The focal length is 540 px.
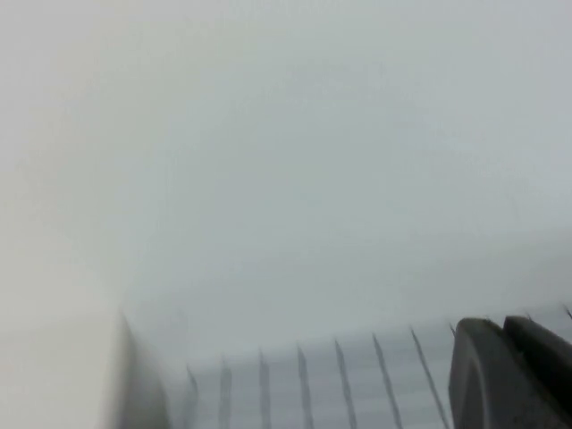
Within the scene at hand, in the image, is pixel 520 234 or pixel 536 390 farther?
pixel 520 234

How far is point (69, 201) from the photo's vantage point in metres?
0.577

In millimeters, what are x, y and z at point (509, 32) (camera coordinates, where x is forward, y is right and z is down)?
(521, 210, -178)

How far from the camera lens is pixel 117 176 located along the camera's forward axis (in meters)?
0.567

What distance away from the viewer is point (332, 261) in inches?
25.46

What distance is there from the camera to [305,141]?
56.2cm

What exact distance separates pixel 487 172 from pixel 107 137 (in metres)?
0.404

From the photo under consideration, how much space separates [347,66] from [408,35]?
6.3 centimetres

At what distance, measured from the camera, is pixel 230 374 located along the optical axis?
702mm

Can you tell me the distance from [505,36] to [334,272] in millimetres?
312

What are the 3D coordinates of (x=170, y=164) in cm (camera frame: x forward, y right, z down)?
(56.5, -12.3, -5.7)

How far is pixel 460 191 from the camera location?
24.12 inches

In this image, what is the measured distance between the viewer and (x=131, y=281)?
638mm

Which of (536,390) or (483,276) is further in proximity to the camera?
(483,276)

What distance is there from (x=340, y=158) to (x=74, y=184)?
0.913 ft

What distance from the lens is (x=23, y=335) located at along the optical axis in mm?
674

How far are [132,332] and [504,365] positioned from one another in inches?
25.17

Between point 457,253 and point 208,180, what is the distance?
1.017 ft

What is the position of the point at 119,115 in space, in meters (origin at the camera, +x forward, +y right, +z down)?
(0.533, -0.165, -0.102)

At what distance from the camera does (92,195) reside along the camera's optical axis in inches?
22.67

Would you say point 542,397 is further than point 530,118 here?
No
